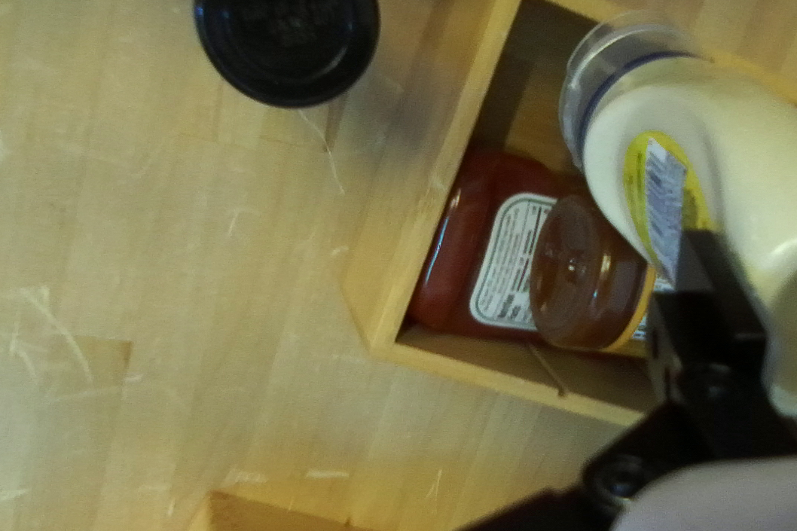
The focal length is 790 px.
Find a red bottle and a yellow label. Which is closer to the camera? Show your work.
Red bottle: at (470, 297), depth ≈ 29.8 cm
Yellow label: at (661, 181), depth ≈ 19.7 cm
Compare the depths: 19.7 < 29.8
Closer to the camera: yellow label
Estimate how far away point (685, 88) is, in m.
0.20
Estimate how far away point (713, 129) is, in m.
0.18
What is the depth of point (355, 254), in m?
0.33
